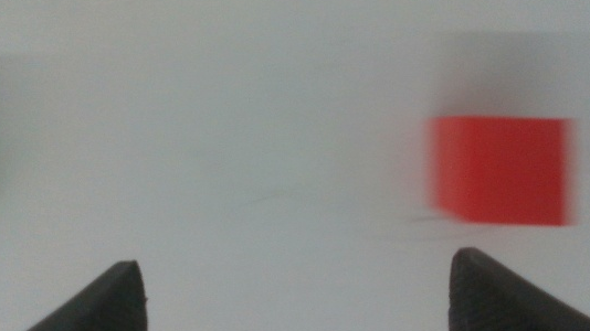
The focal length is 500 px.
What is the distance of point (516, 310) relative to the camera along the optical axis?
0.294 feet

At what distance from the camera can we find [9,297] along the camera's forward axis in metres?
0.275

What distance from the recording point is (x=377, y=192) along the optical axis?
0.899ft

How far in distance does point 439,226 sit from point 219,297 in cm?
12.8

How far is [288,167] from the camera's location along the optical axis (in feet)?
0.888

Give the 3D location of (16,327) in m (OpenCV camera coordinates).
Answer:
(-0.154, 0.090, 0.276)

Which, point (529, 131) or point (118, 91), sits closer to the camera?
point (529, 131)

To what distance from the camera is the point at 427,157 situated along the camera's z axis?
0.273 m

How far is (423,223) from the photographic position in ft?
0.907

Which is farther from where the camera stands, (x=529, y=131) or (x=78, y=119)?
(x=78, y=119)

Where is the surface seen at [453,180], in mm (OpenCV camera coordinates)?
(72, 7, 228)

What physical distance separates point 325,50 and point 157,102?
0.312ft

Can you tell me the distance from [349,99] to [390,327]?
0.420ft

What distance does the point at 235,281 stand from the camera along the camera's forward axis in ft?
0.917

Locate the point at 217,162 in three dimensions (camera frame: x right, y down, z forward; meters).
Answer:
(-0.043, -0.002, 0.274)

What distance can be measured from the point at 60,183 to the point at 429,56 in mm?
212

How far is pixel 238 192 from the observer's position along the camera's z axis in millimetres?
272

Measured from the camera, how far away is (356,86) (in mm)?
269

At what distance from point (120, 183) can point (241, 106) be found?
0.078m

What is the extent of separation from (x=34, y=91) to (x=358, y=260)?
0.657 feet
